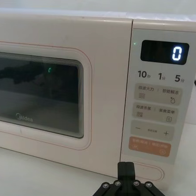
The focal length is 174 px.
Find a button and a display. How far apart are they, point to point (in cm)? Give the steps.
Button: at (150, 172), depth ≈ 26.4 cm
Display: at (165, 52), depth ≈ 20.0 cm
Gap in the image plane ≈ 16.2 cm
Depth gap = 26.4 − 20.0 = 6.4 cm
Distance = √(gap in the image plane² + depth gap²) = √(16.2² + 6.4²) = 17.4 cm
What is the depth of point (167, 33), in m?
0.192
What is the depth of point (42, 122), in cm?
29.7
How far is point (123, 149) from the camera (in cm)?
26.2
